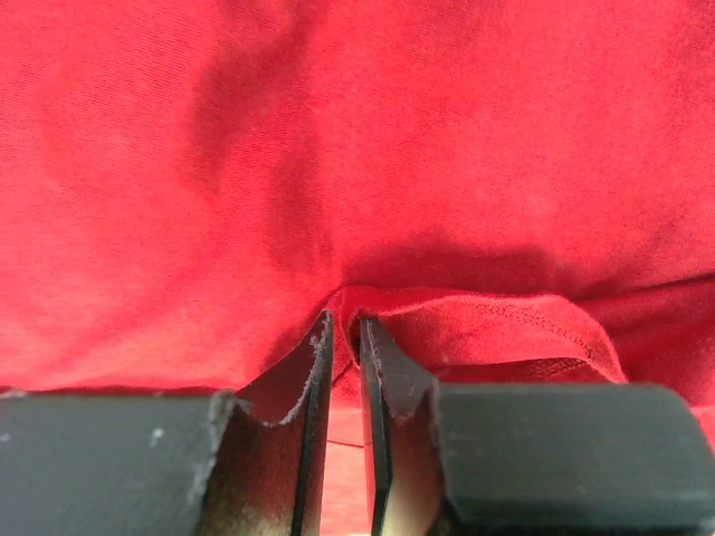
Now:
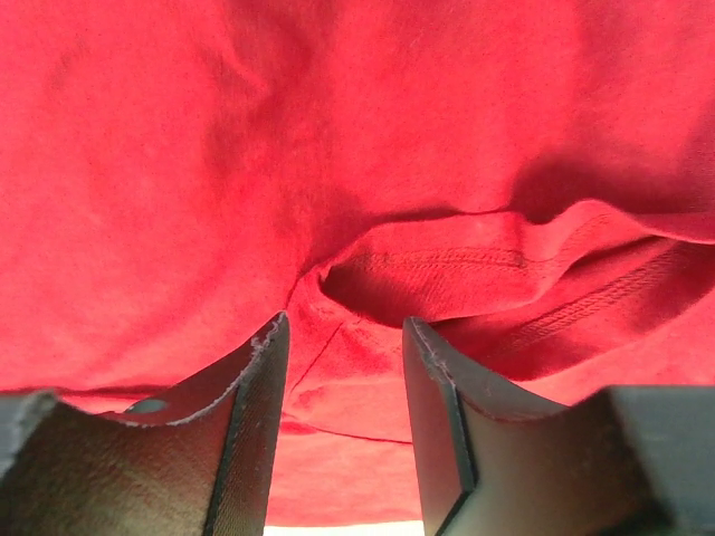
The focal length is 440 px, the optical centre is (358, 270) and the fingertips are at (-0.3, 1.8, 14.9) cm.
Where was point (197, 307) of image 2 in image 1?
[182, 298]
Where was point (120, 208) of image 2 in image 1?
[84, 171]
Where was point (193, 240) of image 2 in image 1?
[179, 216]
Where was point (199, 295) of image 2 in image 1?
[185, 284]
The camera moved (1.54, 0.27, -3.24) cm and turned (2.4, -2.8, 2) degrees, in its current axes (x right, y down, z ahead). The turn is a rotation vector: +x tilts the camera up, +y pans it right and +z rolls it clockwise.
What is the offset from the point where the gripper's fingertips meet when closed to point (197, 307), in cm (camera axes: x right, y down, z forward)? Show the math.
Same point in image 1: (182, 298)
Lens distortion: small
Corrected for the turn = (182, 298) rotated by (-2.4, 2.8, -2) degrees = (207, 322)
Parallax in y = 322 - 307 = 15 px
Pixels from centre = 322 - 270 = 52 px
Depth = (focal length · move down - pixels from centre · move ahead) / parallax = (440 · 0.27 - 52 · (-3.24)) / 15 = (118.8 - (-168.48)) / 15 = 287.28 / 15 = 19.2 cm
Right of the camera = (x - centre x) · depth / focal length = (197 - 358) · 19.2 / 440 = -7.0 cm
Down from the camera = (y - centre y) · depth / focal length = (307 - 270) · 19.2 / 440 = 1.6 cm
From the fingertips = (right, down, depth) - fingertips = (-7.0, 1.6, 19.2) - (-0.3, 1.8, 14.9) = (-6.7, -0.2, 4.3) cm
Between the fingers? no
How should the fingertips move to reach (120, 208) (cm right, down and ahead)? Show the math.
Same point in image 1: (84, 171)
Lens distortion: small
Corrected for the turn = (84, 171) rotated by (-2.4, 2.8, -2) degrees = (112, 202)
Parallax in x = 112 - 120 = -8 px, too small to triangulate
Depth by eye ≈ 17.0 cm
Right of the camera = (x - centre x) · depth / focal length = (120 - 358) · 17.0 / 440 = -9.2 cm
Down from the camera = (y - centre y) · depth / focal length = (208 - 270) · 17.0 / 440 = -2.4 cm
From the fingertips = (right, down, depth) - fingertips = (-9.2, -2.4, 17.0) - (-0.3, 1.8, 14.9) = (-8.9, -4.2, 2.1) cm
Between the fingers? no
